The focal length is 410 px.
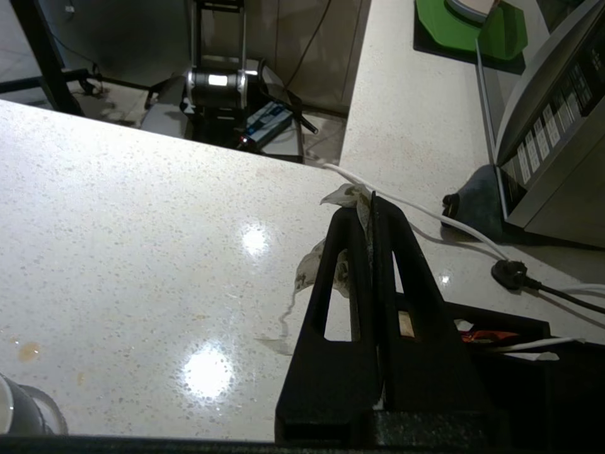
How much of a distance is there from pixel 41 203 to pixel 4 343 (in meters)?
0.168

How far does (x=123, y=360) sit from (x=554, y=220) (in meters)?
0.505

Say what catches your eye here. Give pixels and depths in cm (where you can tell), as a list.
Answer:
- black plug (509,272): 47.8 cm
- white tea bag (311,268)

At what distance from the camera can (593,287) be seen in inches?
19.19

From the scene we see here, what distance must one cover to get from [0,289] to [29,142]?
0.214 m

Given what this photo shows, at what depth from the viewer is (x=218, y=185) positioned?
0.534 metres

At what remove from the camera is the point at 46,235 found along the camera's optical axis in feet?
1.547

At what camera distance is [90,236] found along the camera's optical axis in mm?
475

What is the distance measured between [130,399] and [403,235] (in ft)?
1.153

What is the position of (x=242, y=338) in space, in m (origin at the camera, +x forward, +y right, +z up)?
(0.412, -0.059, -0.111)

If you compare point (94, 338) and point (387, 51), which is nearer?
point (94, 338)

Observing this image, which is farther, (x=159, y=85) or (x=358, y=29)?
(x=159, y=85)

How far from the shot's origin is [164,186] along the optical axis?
0.526 metres

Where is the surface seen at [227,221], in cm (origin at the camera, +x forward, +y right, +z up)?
(50.0, -9.0, 0.7)

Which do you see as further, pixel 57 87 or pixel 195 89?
pixel 57 87

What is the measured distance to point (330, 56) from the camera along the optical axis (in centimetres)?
157.9

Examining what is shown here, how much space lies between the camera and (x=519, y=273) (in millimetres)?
471

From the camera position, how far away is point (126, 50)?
170.7 cm
